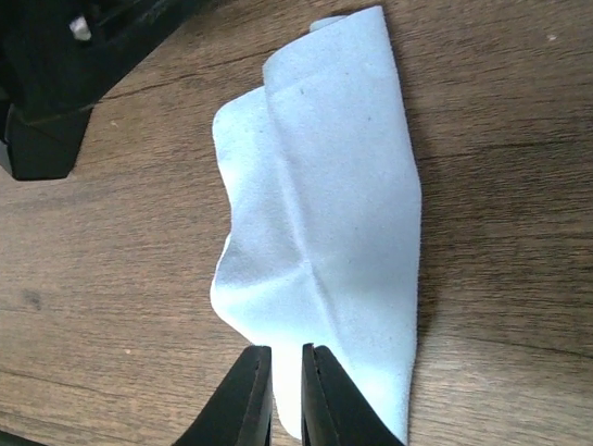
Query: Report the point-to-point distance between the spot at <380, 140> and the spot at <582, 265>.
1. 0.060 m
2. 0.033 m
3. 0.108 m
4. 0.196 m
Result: 1
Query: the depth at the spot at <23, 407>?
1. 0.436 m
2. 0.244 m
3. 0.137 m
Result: 2
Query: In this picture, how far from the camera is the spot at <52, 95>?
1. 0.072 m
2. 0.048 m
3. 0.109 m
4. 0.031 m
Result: 3
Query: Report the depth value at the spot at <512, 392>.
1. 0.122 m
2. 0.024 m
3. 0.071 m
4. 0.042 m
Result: 1
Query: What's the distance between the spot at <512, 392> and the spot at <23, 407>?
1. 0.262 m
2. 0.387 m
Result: 1
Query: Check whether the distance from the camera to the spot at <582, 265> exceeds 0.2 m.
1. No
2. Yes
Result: 1
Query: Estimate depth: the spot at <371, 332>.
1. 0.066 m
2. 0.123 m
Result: 2
